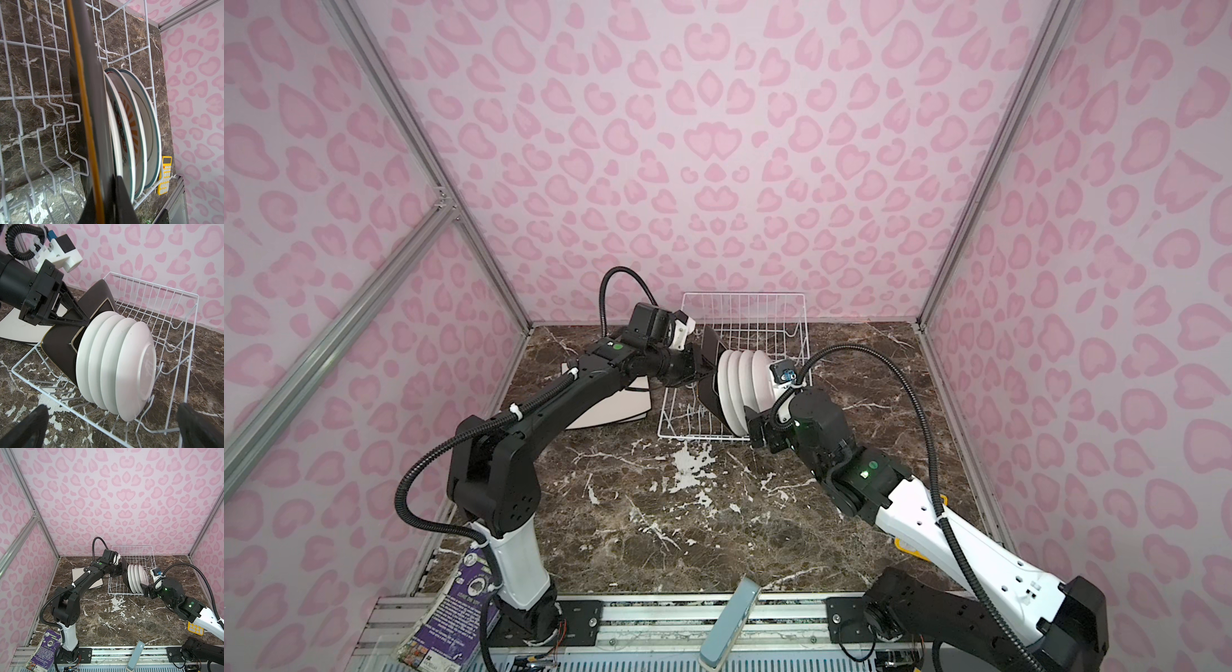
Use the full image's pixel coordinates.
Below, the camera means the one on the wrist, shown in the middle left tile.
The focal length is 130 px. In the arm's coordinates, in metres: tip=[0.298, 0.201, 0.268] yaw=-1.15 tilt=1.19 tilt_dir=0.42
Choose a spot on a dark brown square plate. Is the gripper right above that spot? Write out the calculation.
Dark brown square plate: pixel (59, 343)
Going straight down, the gripper lands at: (110, 443)
Gap right in the picture: about -0.082 m
Gap up in the picture: about 0.107 m
Picture right, in the arm's axes = (cos(yaw), sin(yaw)) = (cos(-1.15), sin(-1.15)) = (0.408, -0.913)
Picture up, in the arm's axes = (-sin(yaw), cos(yaw)) = (0.913, 0.408)
Move = gap right * picture right + gap up * picture up = -0.082 * (0.408, -0.913) + 0.107 * (0.913, 0.408) = (0.064, 0.119) m
New position = tip + move = (0.298, 0.201) + (0.064, 0.119) = (0.362, 0.320) m
Length of the move = sqrt(0.064^2 + 0.119^2) = 0.135 m
Lined up (within 0.02 m)? 0.135 >= 0.02, so no
